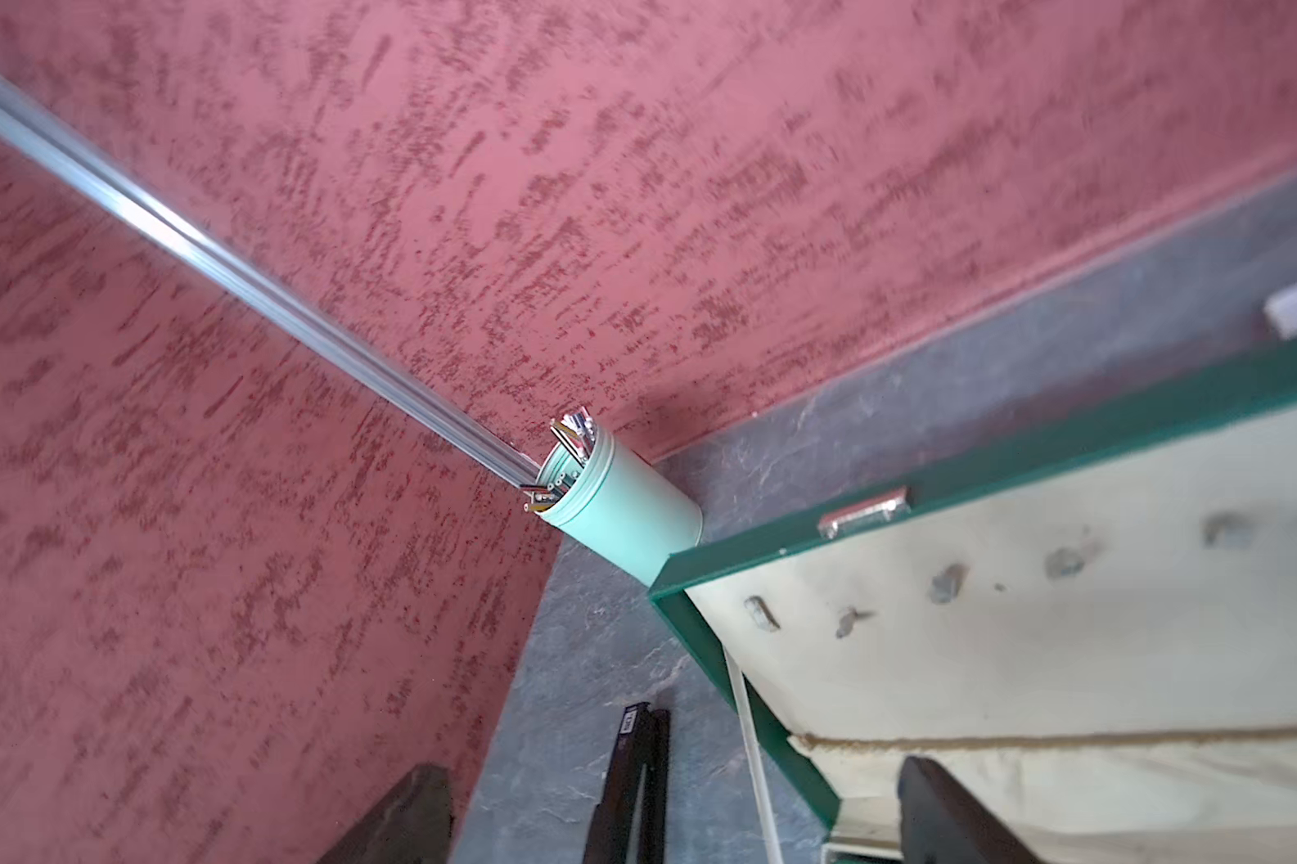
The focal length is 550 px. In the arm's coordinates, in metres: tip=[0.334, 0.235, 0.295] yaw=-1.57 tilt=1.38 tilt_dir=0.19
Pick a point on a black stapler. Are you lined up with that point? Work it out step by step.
Black stapler: at (624, 816)
Spot straight below the gripper: below the image
Gap right in the image ≈ -0.276 m
Gap up in the image ≈ 0.116 m
Image right, in the arm's axes = (cos(yaw), sin(yaw)) = (cos(-1.57), sin(-1.57)) = (0.001, -1.000)
Image up, in the arm's axes = (-sin(yaw), cos(yaw)) = (1.000, 0.001)
Move = gap right × image right + gap up × image up = -0.276 × (0.001, -1.000) + 0.116 × (1.000, 0.001) = (0.116, 0.276) m
Goal = tip + move = (0.334, 0.235) + (0.116, 0.276) = (0.450, 0.511) m
Length of the move = √(0.116² + 0.276²) = 0.299 m
Lined up (within 0.02 m)? 0.299 ≥ 0.02, so no
